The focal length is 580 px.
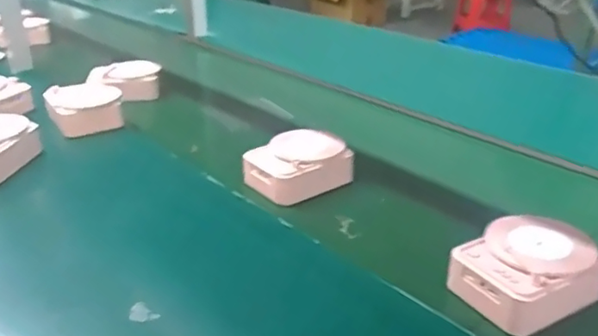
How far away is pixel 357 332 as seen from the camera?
525mm

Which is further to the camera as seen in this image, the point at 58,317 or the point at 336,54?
the point at 336,54

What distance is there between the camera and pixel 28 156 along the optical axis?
83.7cm

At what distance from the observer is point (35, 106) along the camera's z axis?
1.021m

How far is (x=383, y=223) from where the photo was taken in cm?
72.3

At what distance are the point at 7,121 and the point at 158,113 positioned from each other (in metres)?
0.240

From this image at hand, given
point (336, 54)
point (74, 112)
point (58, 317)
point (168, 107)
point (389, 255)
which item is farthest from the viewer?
point (336, 54)

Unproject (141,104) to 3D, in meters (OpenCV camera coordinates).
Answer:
(-0.266, -0.107, 0.989)

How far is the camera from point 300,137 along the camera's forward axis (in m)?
0.821

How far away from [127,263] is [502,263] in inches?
14.89

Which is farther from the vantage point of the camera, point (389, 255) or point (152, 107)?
point (152, 107)

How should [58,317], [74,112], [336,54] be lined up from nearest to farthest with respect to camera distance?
[58,317] < [74,112] < [336,54]

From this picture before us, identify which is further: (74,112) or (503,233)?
(74,112)

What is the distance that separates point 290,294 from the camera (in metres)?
0.574

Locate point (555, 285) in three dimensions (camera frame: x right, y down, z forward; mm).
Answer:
(232, 107, 531)

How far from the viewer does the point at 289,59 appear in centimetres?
170.5

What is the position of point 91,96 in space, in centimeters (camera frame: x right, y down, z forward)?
(-36.5, -12.5, 102.8)

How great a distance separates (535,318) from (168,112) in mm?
686

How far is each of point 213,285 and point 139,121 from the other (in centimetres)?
47.3

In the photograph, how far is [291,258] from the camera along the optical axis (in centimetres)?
62.0

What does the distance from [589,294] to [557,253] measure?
1.83 inches

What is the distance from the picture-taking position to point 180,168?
32.19 inches

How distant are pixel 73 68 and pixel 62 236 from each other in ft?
3.359
